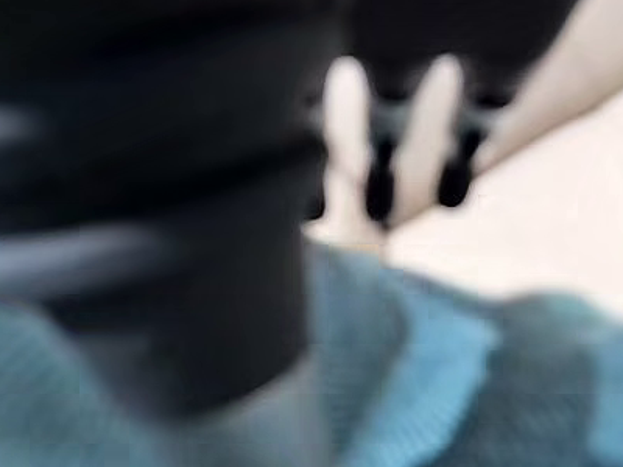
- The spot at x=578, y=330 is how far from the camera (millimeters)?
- 111 millimeters
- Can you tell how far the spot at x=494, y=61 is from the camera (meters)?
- 0.092 meters
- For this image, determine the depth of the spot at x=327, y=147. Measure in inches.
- 2.9 inches
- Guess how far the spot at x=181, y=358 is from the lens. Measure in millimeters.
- 64 millimeters
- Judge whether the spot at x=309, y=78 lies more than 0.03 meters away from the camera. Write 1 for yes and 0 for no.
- 1
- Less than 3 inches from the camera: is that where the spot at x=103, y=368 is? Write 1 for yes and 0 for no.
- 1
